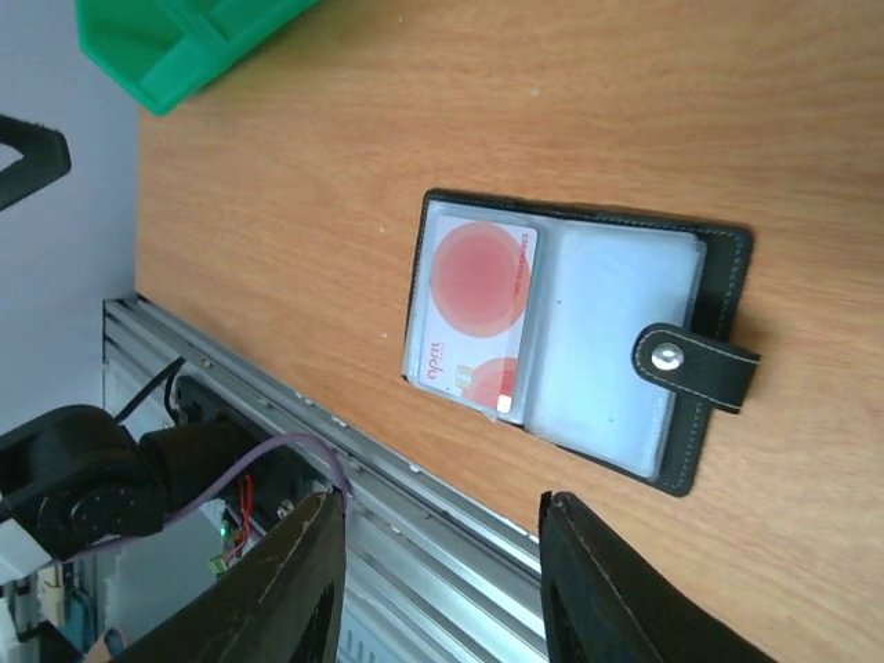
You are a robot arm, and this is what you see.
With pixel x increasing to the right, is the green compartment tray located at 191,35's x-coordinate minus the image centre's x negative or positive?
Negative

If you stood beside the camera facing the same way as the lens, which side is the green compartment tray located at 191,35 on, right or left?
Left

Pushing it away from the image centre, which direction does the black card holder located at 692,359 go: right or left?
Right

